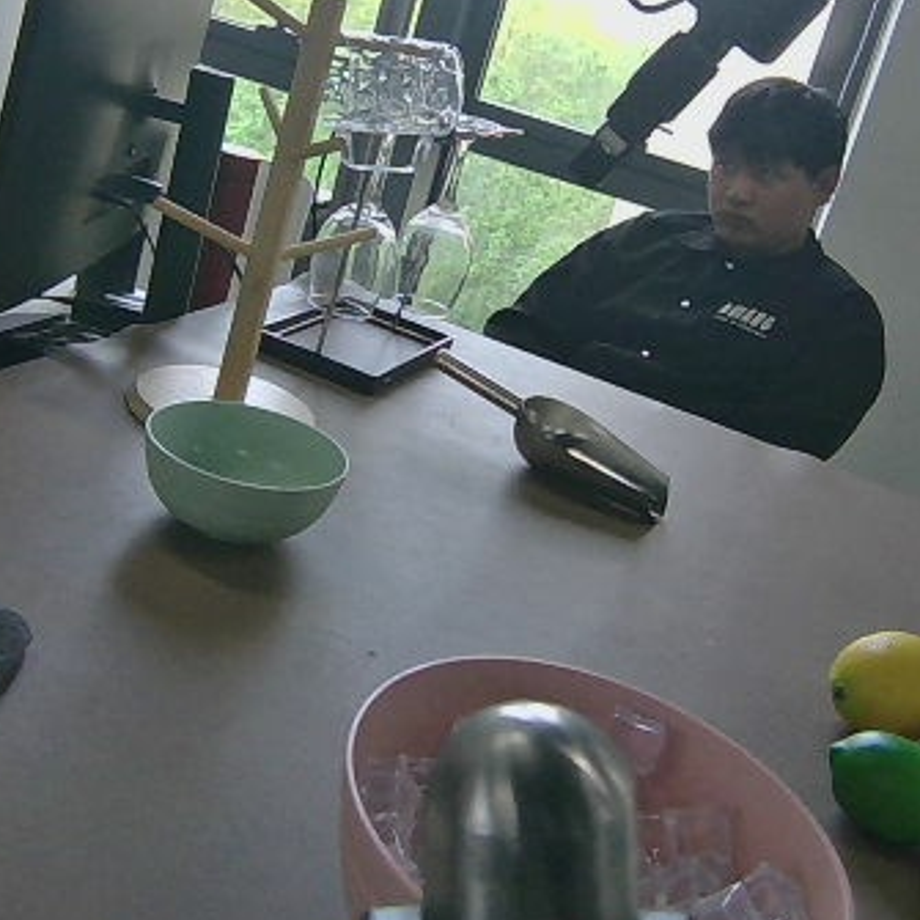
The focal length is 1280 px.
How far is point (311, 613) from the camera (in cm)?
79.4
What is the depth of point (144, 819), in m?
0.595
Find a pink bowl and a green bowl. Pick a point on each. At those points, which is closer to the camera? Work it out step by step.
Pink bowl: at (418, 707), depth: about 54.7 cm
Green bowl: at (229, 495), depth: about 80.2 cm
Comparison: 54.7 < 80.2
Answer: pink bowl
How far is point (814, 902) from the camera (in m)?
0.573
